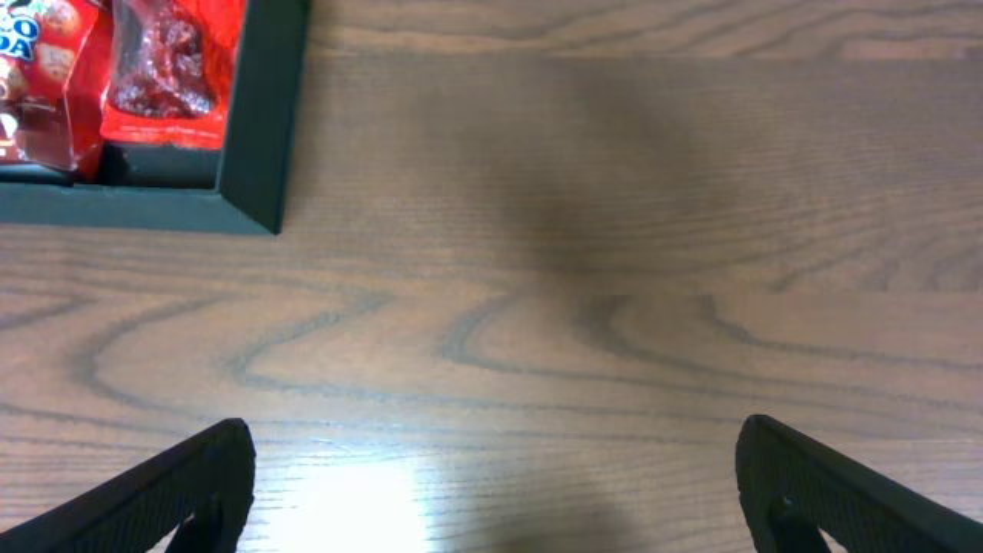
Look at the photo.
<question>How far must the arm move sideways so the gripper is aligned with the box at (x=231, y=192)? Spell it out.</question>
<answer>left by one hundred thirty-nine millimetres</answer>
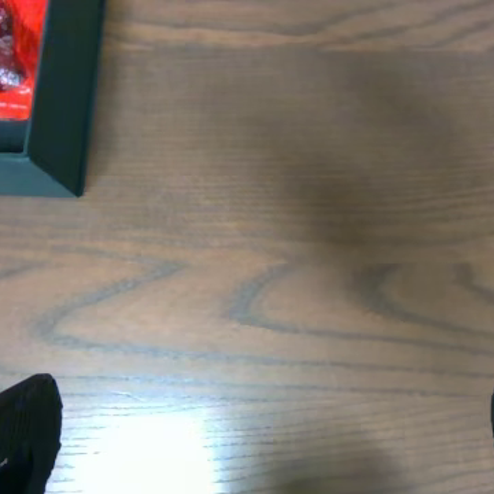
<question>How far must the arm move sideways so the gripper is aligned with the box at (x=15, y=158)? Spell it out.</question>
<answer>left by one hundred forty-three millimetres</answer>
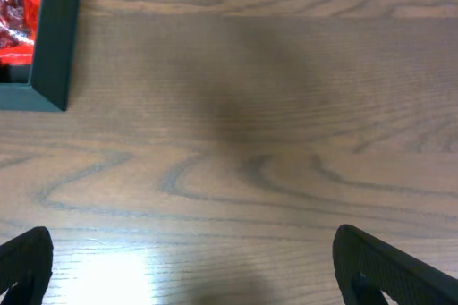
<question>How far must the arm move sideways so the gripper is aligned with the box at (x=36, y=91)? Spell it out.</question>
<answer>left by one hundred thirty-nine millimetres</answer>
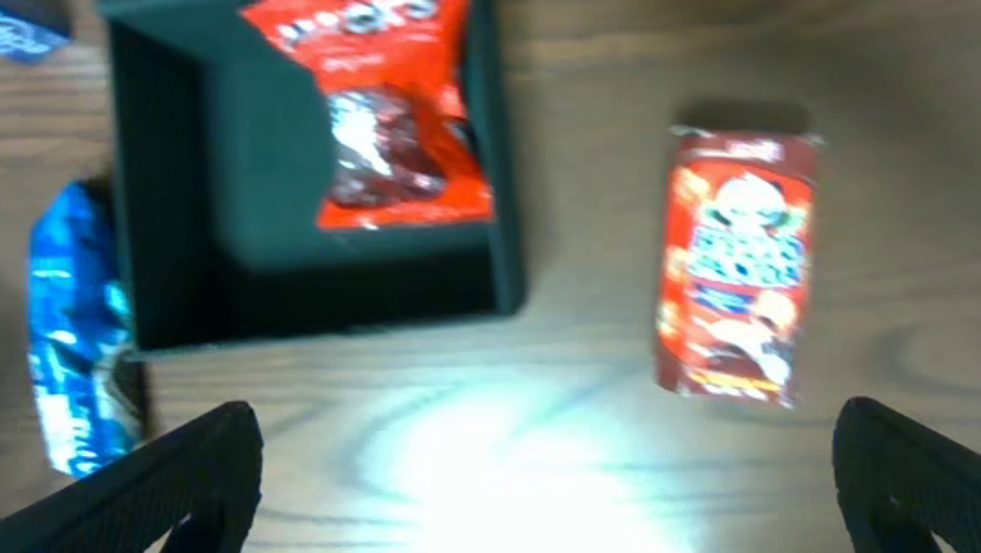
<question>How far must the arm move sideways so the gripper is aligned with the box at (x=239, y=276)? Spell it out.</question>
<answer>left by one hundred ninety-two millimetres</answer>
